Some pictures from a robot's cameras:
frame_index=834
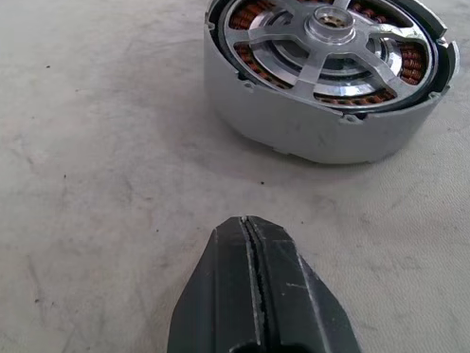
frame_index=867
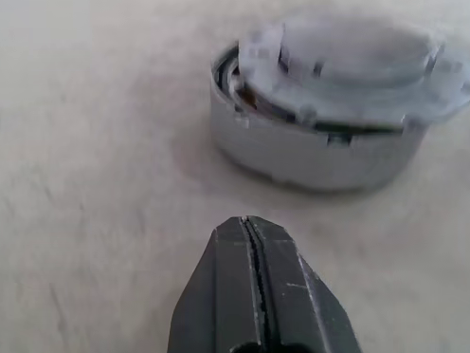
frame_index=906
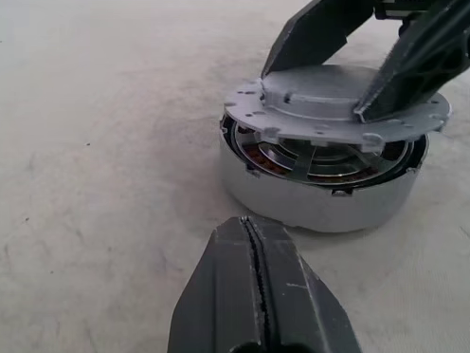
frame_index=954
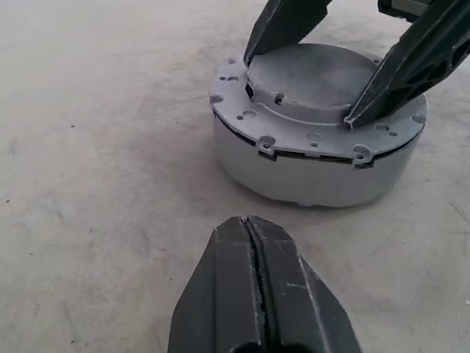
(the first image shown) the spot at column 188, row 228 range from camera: 4 inches
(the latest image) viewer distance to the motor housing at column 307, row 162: 5 inches
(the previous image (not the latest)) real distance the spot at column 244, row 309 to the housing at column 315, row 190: 3 inches
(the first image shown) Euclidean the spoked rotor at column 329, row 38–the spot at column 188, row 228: 3 inches
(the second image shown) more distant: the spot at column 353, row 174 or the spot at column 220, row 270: the spot at column 353, row 174
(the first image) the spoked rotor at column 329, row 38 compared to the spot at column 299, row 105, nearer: the spot at column 299, row 105
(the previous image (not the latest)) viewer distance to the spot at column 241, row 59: 11 inches
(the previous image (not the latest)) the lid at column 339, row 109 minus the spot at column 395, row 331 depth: 1 inch
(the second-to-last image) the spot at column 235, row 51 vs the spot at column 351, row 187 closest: the spot at column 351, row 187
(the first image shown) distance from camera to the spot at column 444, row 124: 6 inches
